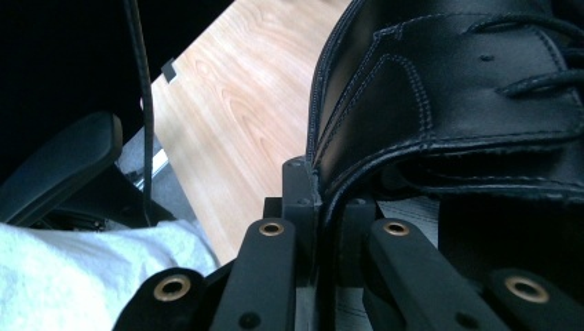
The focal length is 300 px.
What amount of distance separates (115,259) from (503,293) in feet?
1.252

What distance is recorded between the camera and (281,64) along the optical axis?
0.407 meters

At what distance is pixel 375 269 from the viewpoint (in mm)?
71

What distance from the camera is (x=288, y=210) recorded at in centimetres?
8.3

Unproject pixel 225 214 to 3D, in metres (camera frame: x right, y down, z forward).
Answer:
(-0.078, 0.058, 0.359)

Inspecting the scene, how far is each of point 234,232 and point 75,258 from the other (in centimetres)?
16.8

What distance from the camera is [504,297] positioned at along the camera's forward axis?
5.4 centimetres

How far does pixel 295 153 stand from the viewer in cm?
34.7

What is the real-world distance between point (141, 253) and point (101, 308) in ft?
0.222

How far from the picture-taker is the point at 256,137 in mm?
379

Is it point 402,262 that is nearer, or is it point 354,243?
point 402,262

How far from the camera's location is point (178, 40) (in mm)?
547

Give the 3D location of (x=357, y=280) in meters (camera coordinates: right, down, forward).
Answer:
(0.019, 0.032, 0.084)

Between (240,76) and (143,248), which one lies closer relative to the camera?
(143,248)

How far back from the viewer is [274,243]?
7.0cm

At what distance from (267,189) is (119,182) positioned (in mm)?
256

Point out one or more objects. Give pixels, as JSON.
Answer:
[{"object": "shoe", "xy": [446, 88]}]

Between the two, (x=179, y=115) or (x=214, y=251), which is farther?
(x=179, y=115)
